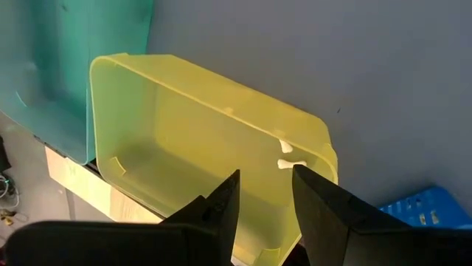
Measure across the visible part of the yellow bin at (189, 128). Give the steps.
True span ≈ 14.0 cm
Edges: (161, 214), (237, 83)
Span in the image = √((237 - 161)² + (214 - 83)²) = 151 px
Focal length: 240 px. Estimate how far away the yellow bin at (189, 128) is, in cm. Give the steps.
Depth = focal length × true span / span in the image = 240 × 14.0 / 151 = 22.3 cm
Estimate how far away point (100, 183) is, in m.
0.37
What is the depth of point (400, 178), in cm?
18.6
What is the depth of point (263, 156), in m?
0.23
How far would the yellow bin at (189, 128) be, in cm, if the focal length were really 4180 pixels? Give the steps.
Depth = focal length × true span / span in the image = 4180 × 14.0 / 151 = 387.5 cm
